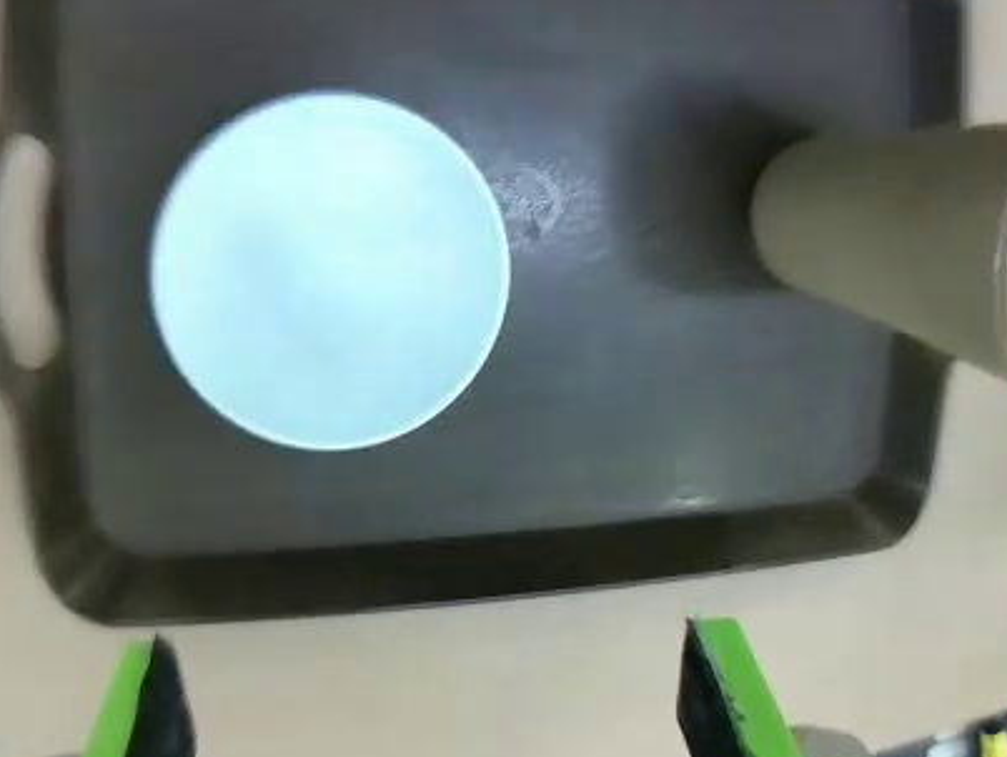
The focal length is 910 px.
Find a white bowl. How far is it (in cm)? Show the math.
Position in the image: (329, 261)
Edge pixels: (151, 271), (507, 271)
Span in pixels = 507 - 151 = 356 px
Real span ≈ 11.6 cm
Distance from the camera = focal length × real span / span in pixels = 910 × 11.6 / 356 = 29.7 cm
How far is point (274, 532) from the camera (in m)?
0.360
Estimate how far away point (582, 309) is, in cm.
36.3
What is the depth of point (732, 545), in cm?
39.2
